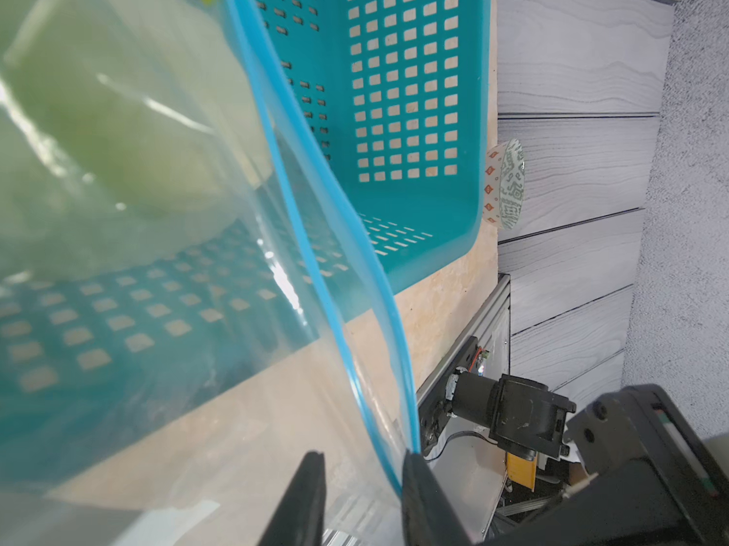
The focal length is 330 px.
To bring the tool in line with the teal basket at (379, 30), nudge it right.
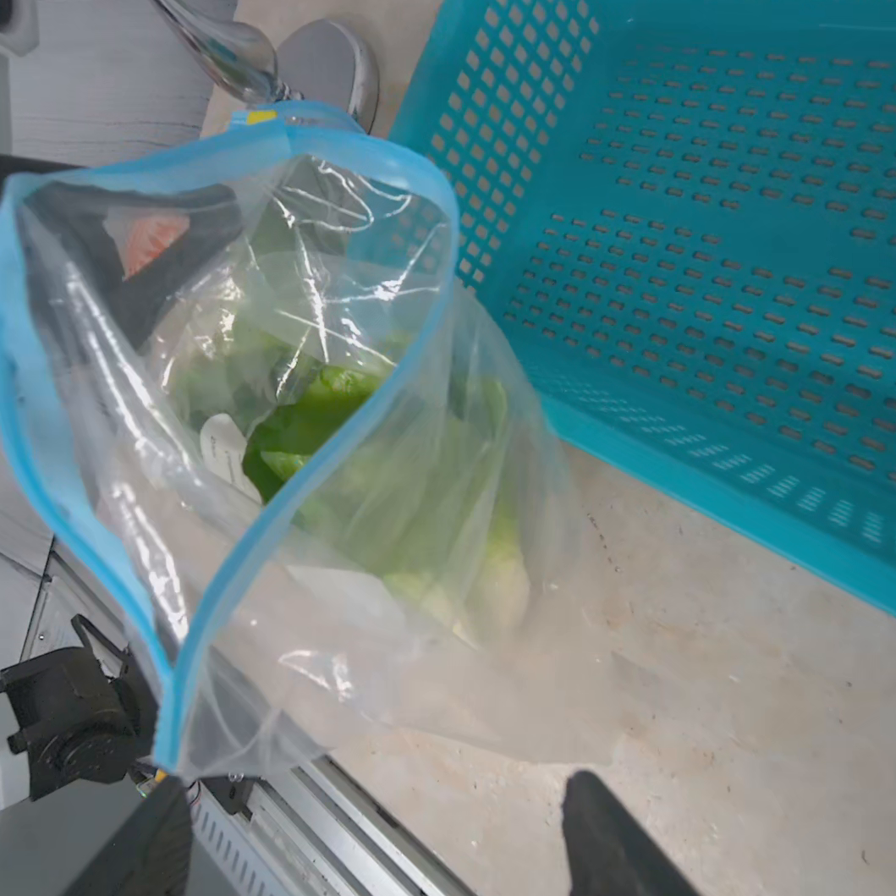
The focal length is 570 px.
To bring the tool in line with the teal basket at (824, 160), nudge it right.
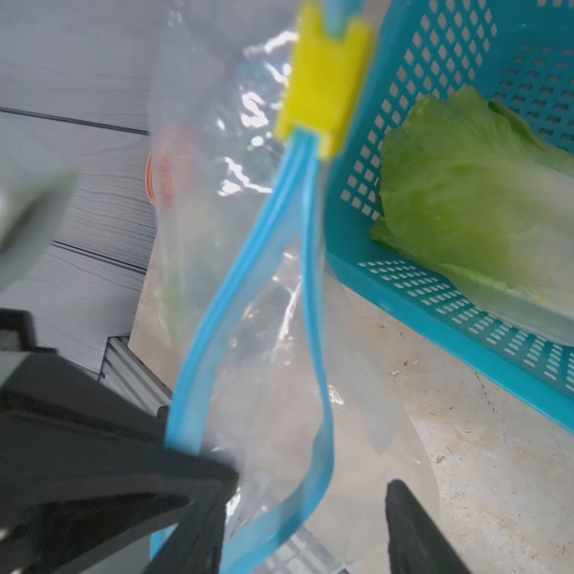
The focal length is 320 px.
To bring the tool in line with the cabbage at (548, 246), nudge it right.
